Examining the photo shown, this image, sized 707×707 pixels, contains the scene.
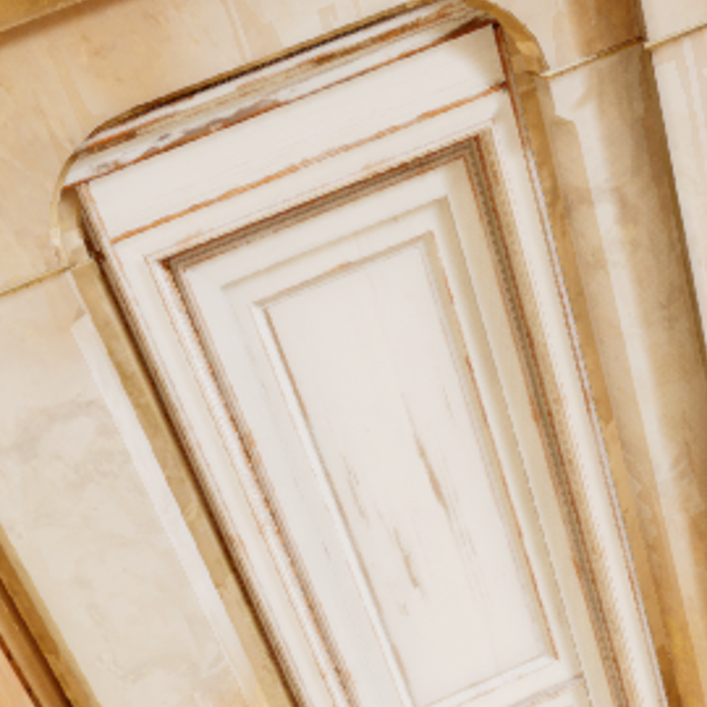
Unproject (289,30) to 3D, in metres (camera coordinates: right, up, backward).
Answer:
(-0.19, 0.97, -2.38)

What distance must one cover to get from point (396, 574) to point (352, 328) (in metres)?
1.14

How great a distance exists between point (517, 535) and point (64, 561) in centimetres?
185

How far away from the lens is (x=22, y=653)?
324cm

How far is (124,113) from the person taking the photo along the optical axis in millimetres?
2371

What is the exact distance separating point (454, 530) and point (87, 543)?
151 centimetres

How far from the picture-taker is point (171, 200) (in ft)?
8.50

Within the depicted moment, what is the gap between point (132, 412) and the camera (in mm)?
2844

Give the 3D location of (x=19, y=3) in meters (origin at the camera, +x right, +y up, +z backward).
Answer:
(-0.92, 0.96, -2.08)

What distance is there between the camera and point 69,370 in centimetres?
265

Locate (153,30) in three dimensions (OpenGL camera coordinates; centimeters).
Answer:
(-58, 94, -226)

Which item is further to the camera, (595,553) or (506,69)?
(595,553)

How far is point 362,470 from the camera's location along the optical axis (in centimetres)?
343

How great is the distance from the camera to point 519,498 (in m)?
3.69

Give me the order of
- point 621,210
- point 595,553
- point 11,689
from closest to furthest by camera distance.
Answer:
point 621,210, point 11,689, point 595,553

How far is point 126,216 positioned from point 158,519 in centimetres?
109

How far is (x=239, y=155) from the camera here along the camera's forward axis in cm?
259

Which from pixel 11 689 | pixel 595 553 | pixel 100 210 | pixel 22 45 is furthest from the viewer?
pixel 595 553

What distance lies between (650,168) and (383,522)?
169 cm

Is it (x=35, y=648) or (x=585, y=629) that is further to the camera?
(x=585, y=629)

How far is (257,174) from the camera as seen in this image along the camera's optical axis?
2.64m

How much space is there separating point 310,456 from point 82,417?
3.06 feet

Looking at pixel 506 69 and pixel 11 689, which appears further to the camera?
pixel 11 689
